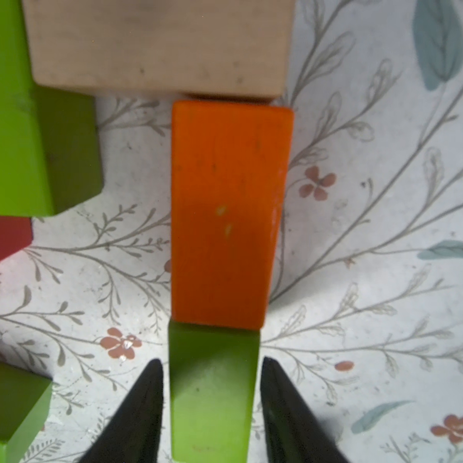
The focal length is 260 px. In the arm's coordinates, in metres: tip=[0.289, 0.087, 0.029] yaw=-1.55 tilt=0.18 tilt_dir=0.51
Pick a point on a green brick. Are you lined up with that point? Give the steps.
Green brick: pixel (212, 392)
Spot straight below the gripper: (217, 375)
Offset right in the picture ≈ -0.001 m
Offset up in the picture ≈ 0.001 m
Picture right, in the arm's axes = (cos(yaw), sin(yaw)) = (cos(-1.55), sin(-1.55)) = (0.021, -1.000)
Picture up, in the arm's axes = (-sin(yaw), cos(yaw)) = (1.000, 0.021)
Move = offset right * picture right + offset up * picture up = -0.001 * (0.021, -1.000) + 0.001 * (1.000, 0.021) = (0.001, 0.001) m
New position = tip + move = (0.289, 0.087) + (0.001, 0.001) = (0.290, 0.088) m
Length of the move = sqrt(0.001^2 + 0.001^2) = 0.001 m
Lined up (within 0.02 m)? 0.001 < 0.02, so yes
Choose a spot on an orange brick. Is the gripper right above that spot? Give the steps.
Orange brick: pixel (226, 217)
Spot straight below the gripper: (217, 375)
Offset right in the picture ≈ 0.002 m
Offset up in the picture ≈ 0.059 m
Picture right, in the arm's axes = (cos(yaw), sin(yaw)) = (cos(-1.55), sin(-1.55)) = (0.021, -1.000)
Picture up, in the arm's axes = (-sin(yaw), cos(yaw)) = (1.000, 0.021)
Move = offset right * picture right + offset up * picture up = 0.002 * (0.021, -1.000) + 0.059 * (1.000, 0.021) = (0.059, -0.001) m
New position = tip + move = (0.289, 0.087) + (0.059, -0.001) = (0.348, 0.086) m
Length of the move = sqrt(0.059^2 + (-0.001)^2) = 0.059 m
Lined up (within 0.02 m)? 0.059 >= 0.02, so no
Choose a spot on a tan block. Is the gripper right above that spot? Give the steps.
Tan block: pixel (162, 43)
Spot straight below the gripper: (217, 375)
Offset right in the picture ≈ -0.012 m
Offset up in the picture ≈ 0.096 m
Picture right, in the arm's axes = (cos(yaw), sin(yaw)) = (cos(-1.55), sin(-1.55)) = (0.021, -1.000)
Picture up, in the arm's axes = (-sin(yaw), cos(yaw)) = (1.000, 0.021)
Move = offset right * picture right + offset up * picture up = -0.012 * (0.021, -1.000) + 0.096 * (1.000, 0.021) = (0.096, 0.014) m
New position = tip + move = (0.289, 0.087) + (0.096, 0.014) = (0.385, 0.101) m
Length of the move = sqrt(0.096^2 + 0.014^2) = 0.097 m
Lined up (within 0.02 m)? 0.097 >= 0.02, so no
